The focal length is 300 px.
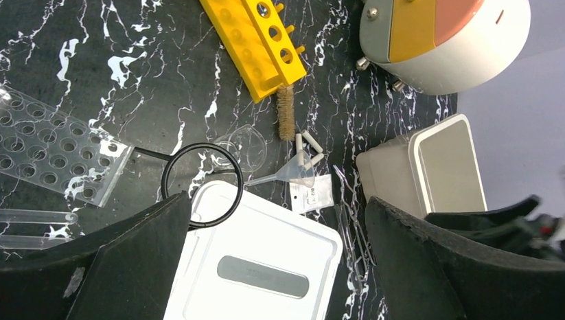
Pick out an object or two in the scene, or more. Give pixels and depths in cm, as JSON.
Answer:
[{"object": "well plate", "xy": [53, 153], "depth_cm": 31.4}, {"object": "funnel", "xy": [290, 172], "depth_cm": 48.9}]

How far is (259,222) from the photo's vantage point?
44.5 centimetres

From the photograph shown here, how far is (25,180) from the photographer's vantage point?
298 mm

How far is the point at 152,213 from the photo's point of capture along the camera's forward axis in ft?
0.365

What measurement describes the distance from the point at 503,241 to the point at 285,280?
297 mm

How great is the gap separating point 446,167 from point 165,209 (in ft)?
2.117

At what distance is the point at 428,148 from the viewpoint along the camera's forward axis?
0.647 metres

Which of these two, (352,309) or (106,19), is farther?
(352,309)

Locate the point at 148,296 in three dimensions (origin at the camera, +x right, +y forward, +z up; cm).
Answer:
(-4.7, 10.3, -4.8)

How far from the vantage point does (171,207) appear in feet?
0.410

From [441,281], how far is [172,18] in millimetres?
440

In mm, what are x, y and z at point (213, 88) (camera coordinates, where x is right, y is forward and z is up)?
(-101, 431, 103)

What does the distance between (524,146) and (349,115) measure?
502mm

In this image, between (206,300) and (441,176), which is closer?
(206,300)

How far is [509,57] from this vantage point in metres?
0.512

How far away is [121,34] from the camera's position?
1.196ft

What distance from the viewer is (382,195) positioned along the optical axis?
550mm

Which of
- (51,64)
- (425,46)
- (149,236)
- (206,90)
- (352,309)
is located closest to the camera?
(149,236)
